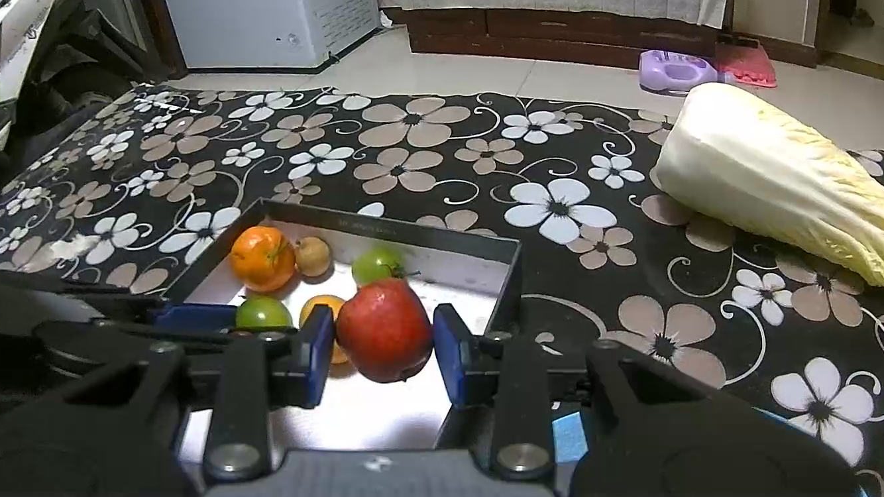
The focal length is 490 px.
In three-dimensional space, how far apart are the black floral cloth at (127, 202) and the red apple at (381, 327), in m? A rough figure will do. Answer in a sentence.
Measured point to point, the black floral cloth at (127, 202) and the red apple at (381, 327) are 0.39 m apart.
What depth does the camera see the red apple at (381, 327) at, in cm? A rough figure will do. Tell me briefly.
The red apple at (381, 327) sits 13 cm from the camera.
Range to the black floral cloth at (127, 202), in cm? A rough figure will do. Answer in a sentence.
The black floral cloth at (127, 202) sits 43 cm from the camera.
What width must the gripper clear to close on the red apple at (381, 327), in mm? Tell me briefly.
The red apple at (381, 327) is roughly 25 mm across.
